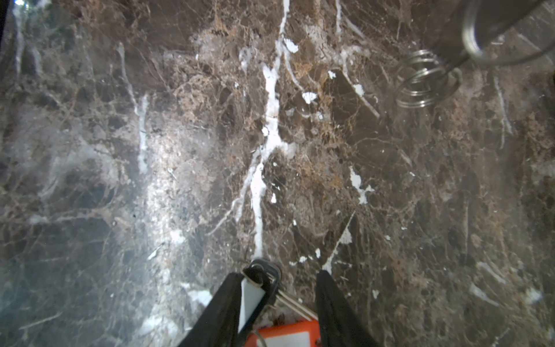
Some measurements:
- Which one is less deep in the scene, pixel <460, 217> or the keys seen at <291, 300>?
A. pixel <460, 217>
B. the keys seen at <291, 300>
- B.
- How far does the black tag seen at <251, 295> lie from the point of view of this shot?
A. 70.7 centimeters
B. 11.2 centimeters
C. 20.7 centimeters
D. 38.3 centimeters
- B.
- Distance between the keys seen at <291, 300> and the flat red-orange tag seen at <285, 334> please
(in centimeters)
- 1.6 centimeters
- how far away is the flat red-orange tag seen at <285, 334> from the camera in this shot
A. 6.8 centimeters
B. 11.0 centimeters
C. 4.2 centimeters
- B.
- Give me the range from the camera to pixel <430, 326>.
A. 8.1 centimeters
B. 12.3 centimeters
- B.
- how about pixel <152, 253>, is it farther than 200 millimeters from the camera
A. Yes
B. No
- B.
